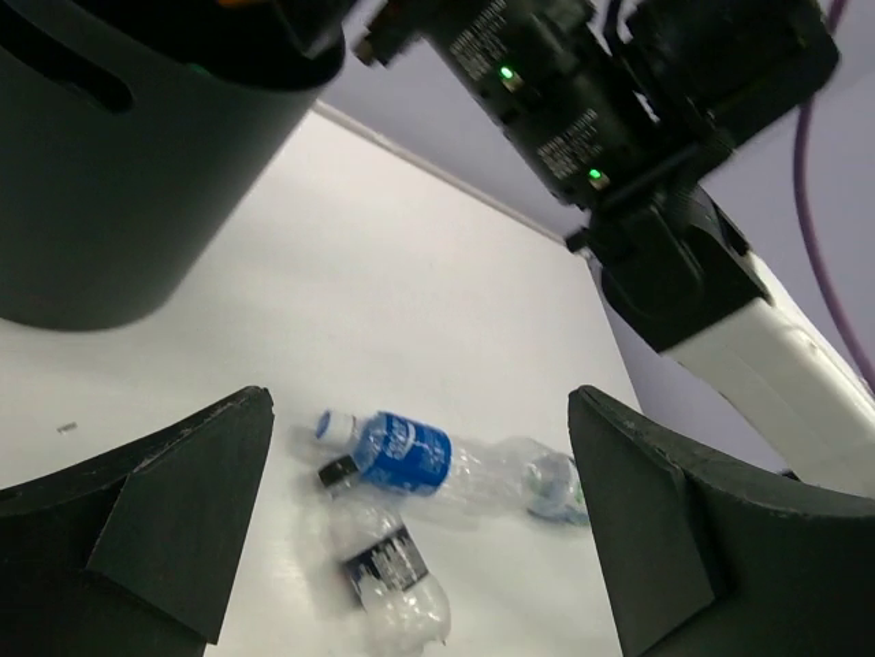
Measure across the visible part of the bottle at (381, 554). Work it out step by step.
True span ≈ 5.6 cm
Edge pixels: (343, 568), (414, 544)
Span in pixels = √((414 - 343)² + (568 - 544)²) = 75 px
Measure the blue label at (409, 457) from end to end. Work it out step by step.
True span ≈ 5.9 cm
Edge pixels: (399, 490), (421, 424)
Span in pixels = √((421 - 399)² + (490 - 424)²) = 70 px
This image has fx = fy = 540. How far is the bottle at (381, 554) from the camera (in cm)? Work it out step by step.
Distance from the camera = focal length · true span / span in pixels = 540 · 5.6 / 75 = 40.3 cm
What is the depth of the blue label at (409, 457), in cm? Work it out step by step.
Distance from the camera = focal length · true span / span in pixels = 540 · 5.9 / 70 = 45.5 cm
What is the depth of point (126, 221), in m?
0.290
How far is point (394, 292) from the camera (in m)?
0.630
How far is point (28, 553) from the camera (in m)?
0.063
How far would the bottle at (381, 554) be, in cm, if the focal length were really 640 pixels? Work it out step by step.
Distance from the camera = focal length · true span / span in pixels = 640 · 5.6 / 75 = 47.8 cm
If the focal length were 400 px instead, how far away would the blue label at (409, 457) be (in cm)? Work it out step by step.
Distance from the camera = focal length · true span / span in pixels = 400 · 5.9 / 70 = 33.7 cm
